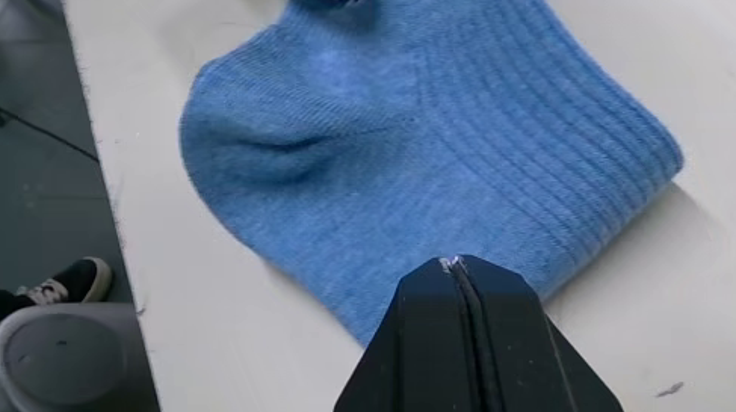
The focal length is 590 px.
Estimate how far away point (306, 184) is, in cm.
14.9
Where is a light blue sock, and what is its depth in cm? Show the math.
Position in the image: (393, 130)
Edge pixels: (278, 266), (559, 23)
Span in pixels = √((559 − 278)² + (266 − 23)²) = 371 px
Actual span ≈ 9.1 cm
Distance = focal length × actual span / span in pixels = 590 × 9.1 / 371 = 14.5 cm
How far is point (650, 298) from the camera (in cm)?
12.7
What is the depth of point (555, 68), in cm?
14.2
